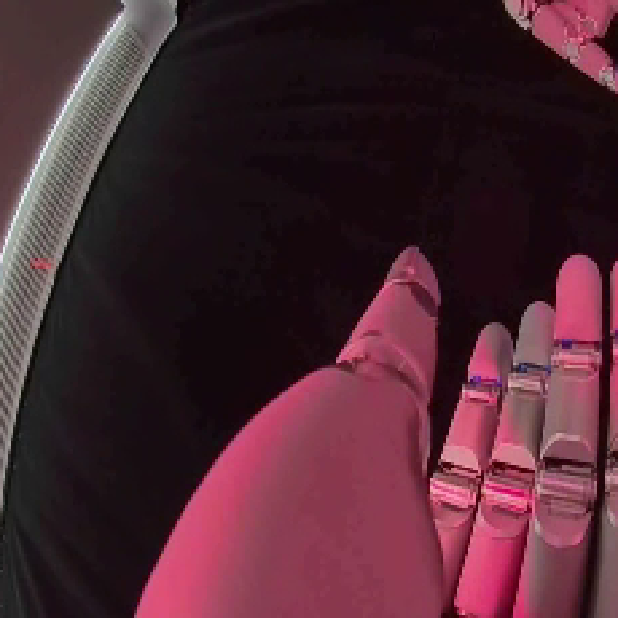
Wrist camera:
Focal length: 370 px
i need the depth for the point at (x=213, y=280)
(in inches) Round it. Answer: ~32 in
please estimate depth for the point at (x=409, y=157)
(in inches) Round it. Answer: ~28 in
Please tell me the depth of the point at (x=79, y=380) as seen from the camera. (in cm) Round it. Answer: ~92 cm
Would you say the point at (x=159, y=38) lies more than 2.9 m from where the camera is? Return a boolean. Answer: False
